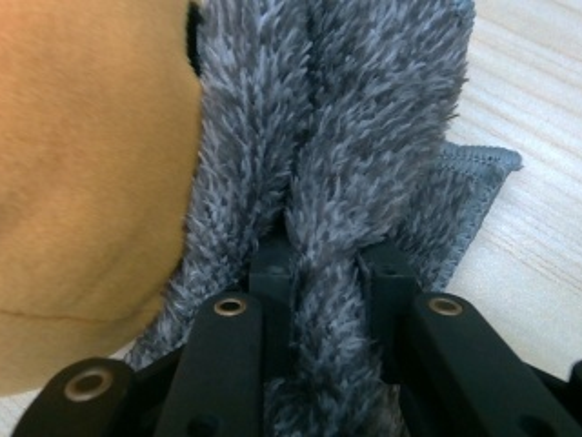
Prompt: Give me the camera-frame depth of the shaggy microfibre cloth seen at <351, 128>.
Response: 8.2 cm.

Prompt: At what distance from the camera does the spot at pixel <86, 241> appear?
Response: 8.6 cm.

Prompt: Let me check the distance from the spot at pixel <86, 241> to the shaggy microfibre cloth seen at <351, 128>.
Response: 6.3 cm.

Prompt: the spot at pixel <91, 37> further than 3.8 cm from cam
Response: Yes.

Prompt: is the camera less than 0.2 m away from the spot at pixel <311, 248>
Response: Yes.

